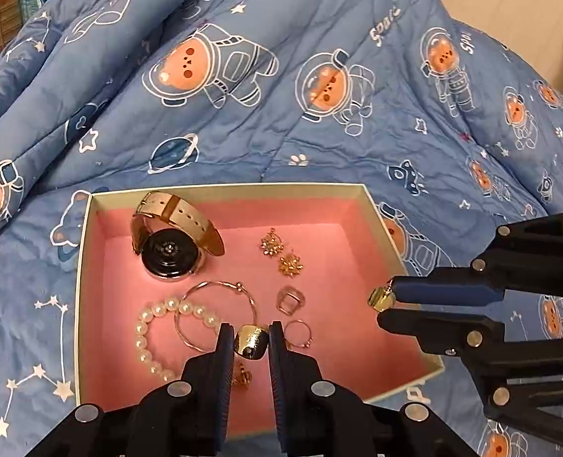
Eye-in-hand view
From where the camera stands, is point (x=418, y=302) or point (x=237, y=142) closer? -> point (x=418, y=302)
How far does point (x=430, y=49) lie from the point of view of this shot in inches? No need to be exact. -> about 12 inches
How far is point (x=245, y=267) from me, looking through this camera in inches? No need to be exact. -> about 8 inches
